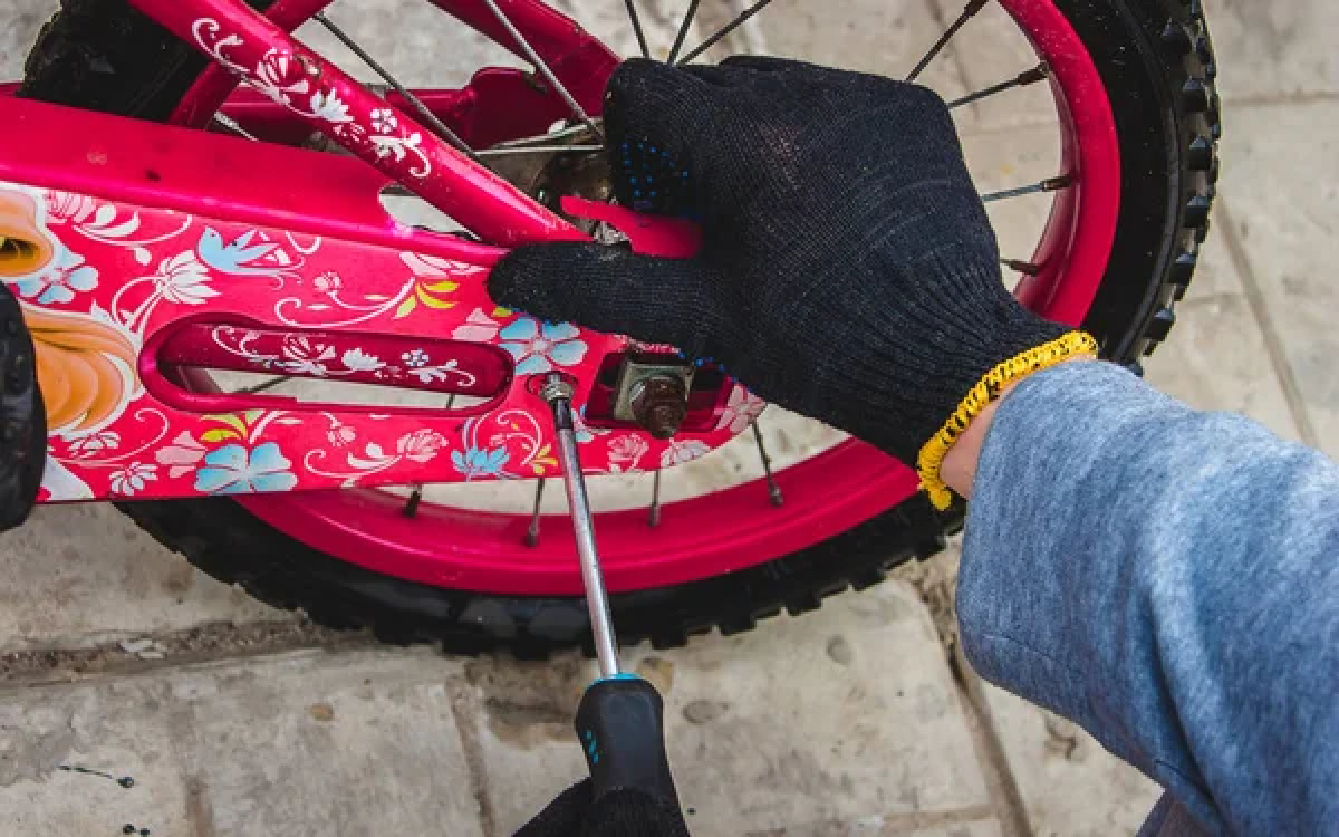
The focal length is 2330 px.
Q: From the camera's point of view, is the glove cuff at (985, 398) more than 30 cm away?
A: Yes.
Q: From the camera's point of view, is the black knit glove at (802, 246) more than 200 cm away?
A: No.
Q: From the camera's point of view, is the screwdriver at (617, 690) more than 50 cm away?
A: Yes.
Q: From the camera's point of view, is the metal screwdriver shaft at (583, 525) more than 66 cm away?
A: Yes.
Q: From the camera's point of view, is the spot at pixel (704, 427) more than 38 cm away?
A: Yes.
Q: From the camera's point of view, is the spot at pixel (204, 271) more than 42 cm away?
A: Yes.
